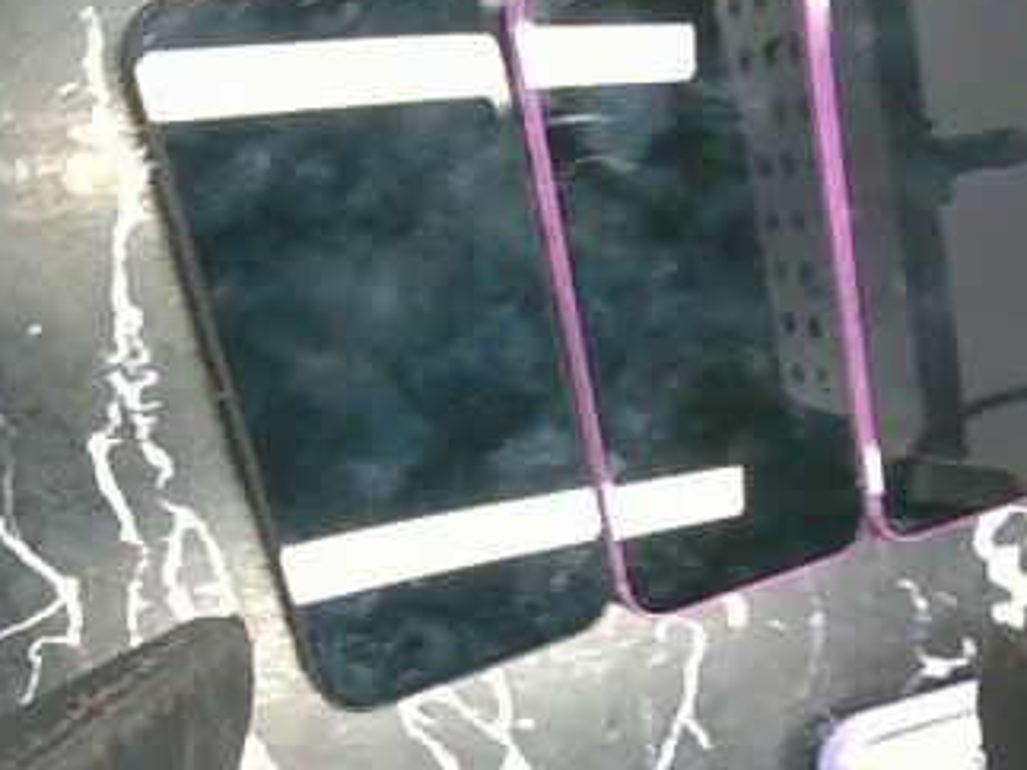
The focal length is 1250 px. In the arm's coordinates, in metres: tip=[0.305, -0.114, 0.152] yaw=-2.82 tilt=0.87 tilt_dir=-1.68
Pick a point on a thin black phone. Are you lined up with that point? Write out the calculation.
Thin black phone: at (329, 125)
Spot straight below the gripper: (354, 530)
Gap right in the image ≈ -0.005 m
Gap up in the image ≈ 0.080 m
Image right, in the arm's axes = (cos(yaw), sin(yaw)) = (cos(-2.82), sin(-2.82)) = (-0.949, -0.316)
Image up, in the arm's axes = (-sin(yaw), cos(yaw)) = (0.316, -0.949)
Move = gap right × image right + gap up × image up = -0.005 × (-0.949, -0.316) + 0.080 × (0.316, -0.949) = (0.030, -0.074) m
Goal = tip + move = (0.305, -0.114) + (0.030, -0.074) = (0.335, -0.188) m
Distance to move = √(0.030² + (-0.074)²) = 0.080 m
Lined up (within 0.02 m)? 0.080 ≥ 0.02, so no
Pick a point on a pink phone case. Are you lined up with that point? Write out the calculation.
Pink phone case: at (818, 52)
Spot straight below the gripper: (354, 530)
Gap right in the image ≈ 0.106 m
Gap up in the image ≈ 0.107 m
Image right, in the arm's axes = (cos(yaw), sin(yaw)) = (cos(-2.82), sin(-2.82)) = (-0.949, -0.316)
Image up, in the arm's axes = (-sin(yaw), cos(yaw)) = (0.316, -0.949)
Move = gap right × image right + gap up × image up = 0.106 × (-0.949, -0.316) + 0.107 × (0.316, -0.949) = (-0.067, -0.135) m
Goal = tip + move = (0.305, -0.114) + (-0.067, -0.135) = (0.238, -0.249) m
Distance to move = √((-0.067)² + (-0.135)²) = 0.151 m
Lined up (within 0.02 m)? 0.151 ≥ 0.02, so no
